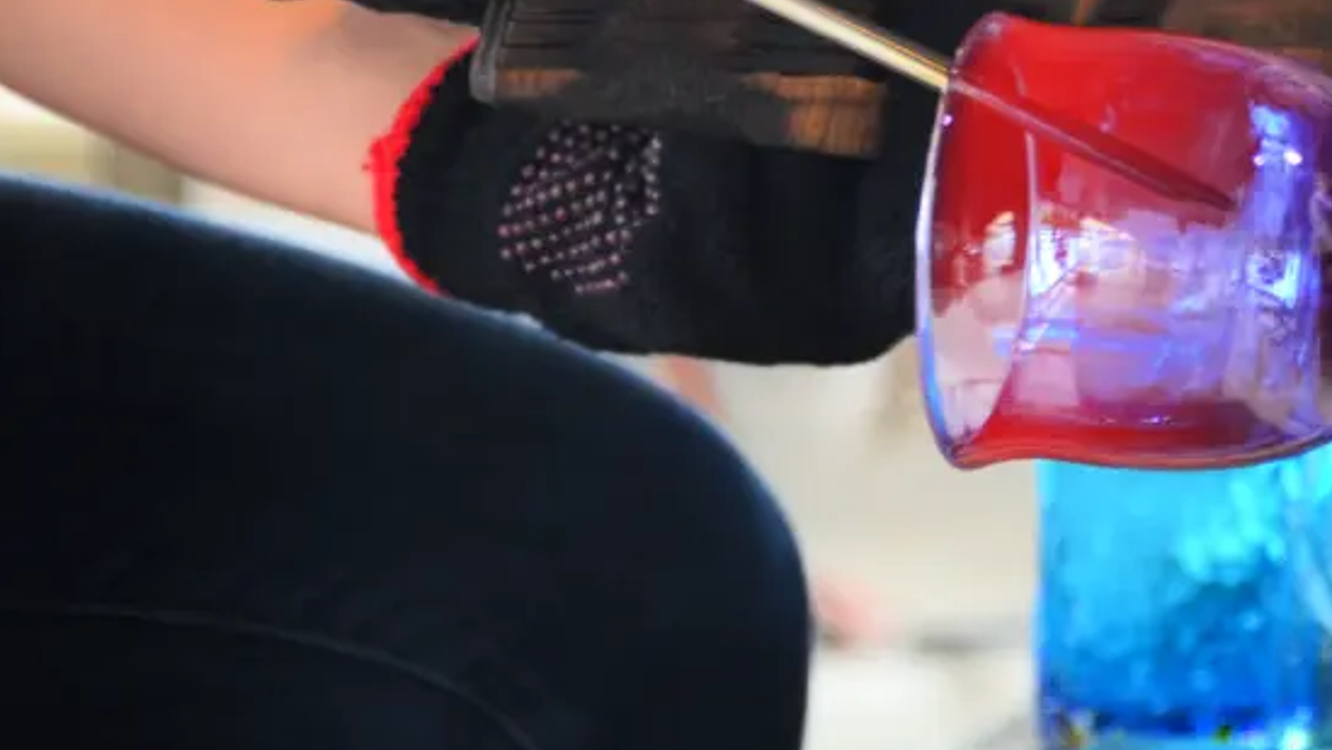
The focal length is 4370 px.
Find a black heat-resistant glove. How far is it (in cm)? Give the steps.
Location: (675, 217)
Endpoints: (382, 229), (913, 207)
Apparent size = √((913 − 382)² + (229 − 207)²) = 531 px
Actual size ≈ 12.6 cm
Depth = focal length × actual size ÷ apparent size = 4370 × 12.6 ÷ 531 = 103.7 cm
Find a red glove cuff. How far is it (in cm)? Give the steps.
Location: (394, 156)
Endpoints: (394, 263), (454, 52)
Apparent size = √((454 − 394)² + (263 − 52)²) = 219 px
Actual size ≈ 5.4 cm
Depth = focal length × actual size ÷ apparent size = 4370 × 5.4 ÷ 219 = 107.8 cm
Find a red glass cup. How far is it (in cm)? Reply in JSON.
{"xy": [1151, 265], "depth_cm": 84.4}
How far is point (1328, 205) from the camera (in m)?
0.857
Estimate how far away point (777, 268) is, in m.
1.020
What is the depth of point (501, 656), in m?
1.167
